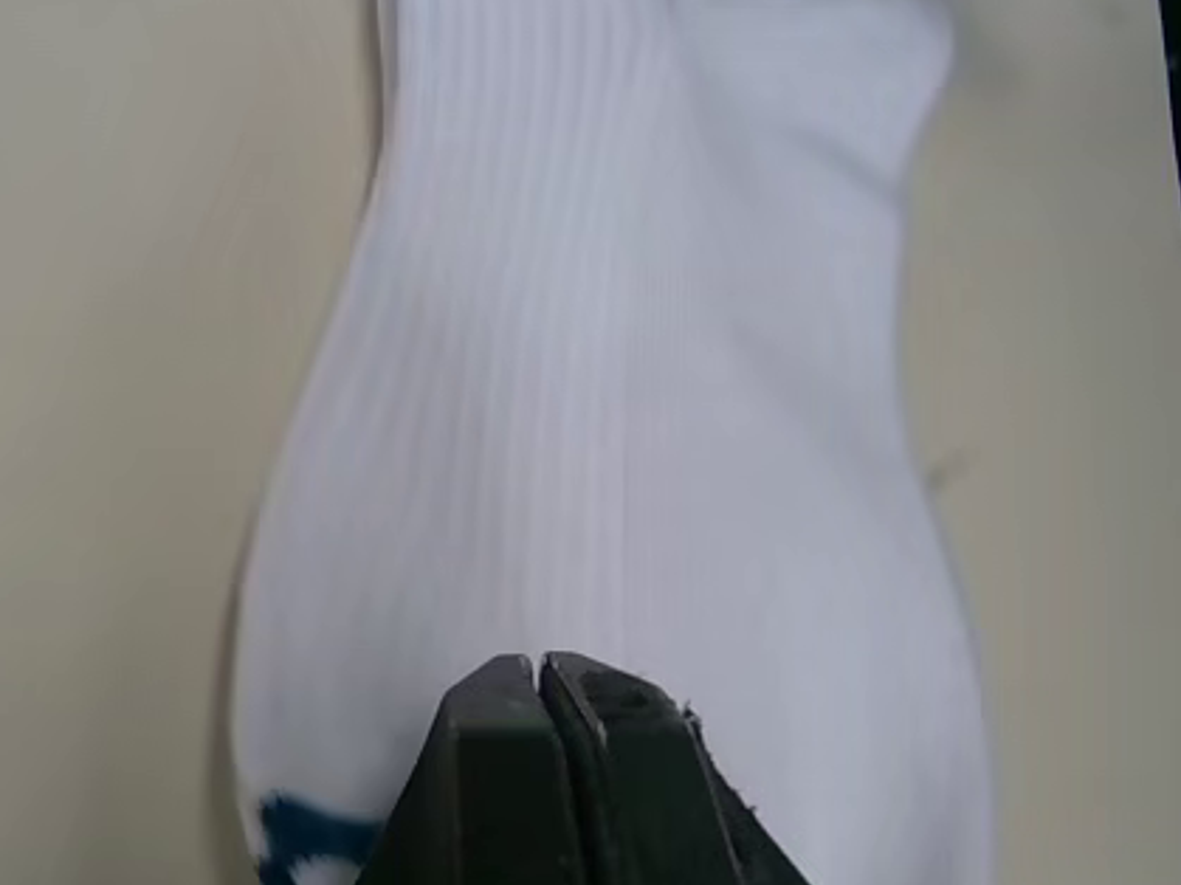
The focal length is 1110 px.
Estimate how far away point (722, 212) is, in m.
0.150
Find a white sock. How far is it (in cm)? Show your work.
Position in the image: (598, 426)
Opposite edges: (284, 447), (932, 517)
Size in the image = sqrt((932 - 284)^2 + (517 - 447)^2) = 652 px
Actual size: about 8.2 cm
Distance = focal length * actual size / size in the image = 1110 * 8.2 / 652 = 14.0 cm
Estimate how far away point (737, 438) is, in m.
0.132
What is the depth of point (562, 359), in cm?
13.1
